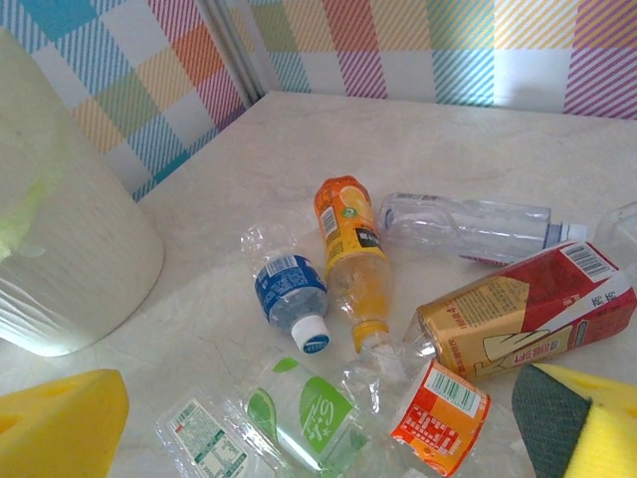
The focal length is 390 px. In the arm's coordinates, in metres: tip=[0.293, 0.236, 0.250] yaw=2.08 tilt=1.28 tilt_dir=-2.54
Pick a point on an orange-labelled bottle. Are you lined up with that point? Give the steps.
Orange-labelled bottle: at (346, 234)
Going straight down, the gripper lands: below the picture
Offset right in the picture ≈ -0.022 m
Offset up in the picture ≈ 0.236 m
Picture right, in the arm's axes = (cos(yaw), sin(yaw)) = (cos(2.08), sin(2.08)) = (-0.487, 0.873)
Picture up, in the arm's axes = (-sin(yaw), cos(yaw)) = (-0.873, -0.487)
Move = offset right · picture right + offset up · picture up = -0.022 · (-0.487, 0.873) + 0.236 · (-0.873, -0.487) = (-0.195, -0.134) m
Target = tip + move = (0.293, 0.236) + (-0.195, -0.134) = (0.098, 0.102) m
Length of the move = √((-0.195)² + (-0.134)²) = 0.237 m
Lined up (within 0.02 m)? 0.237 ≥ 0.02, so no
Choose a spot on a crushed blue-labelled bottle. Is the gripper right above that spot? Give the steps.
Crushed blue-labelled bottle: at (289, 284)
Going straight down, the gripper lands: below the picture
Offset right in the picture ≈ -0.080 m
Offset up in the picture ≈ 0.188 m
Picture right, in the arm's axes = (cos(yaw), sin(yaw)) = (cos(2.08), sin(2.08)) = (-0.487, 0.873)
Picture up, in the arm's axes = (-sin(yaw), cos(yaw)) = (-0.873, -0.487)
Move = offset right · picture right + offset up · picture up = -0.080 · (-0.487, 0.873) + 0.188 · (-0.873, -0.487) = (-0.125, -0.161) m
Target = tip + move = (0.293, 0.236) + (-0.125, -0.161) = (0.168, 0.075) m
Length of the move = √((-0.125)² + (-0.161)²) = 0.204 m
Lined up (within 0.02 m)? 0.204 ≥ 0.02, so no
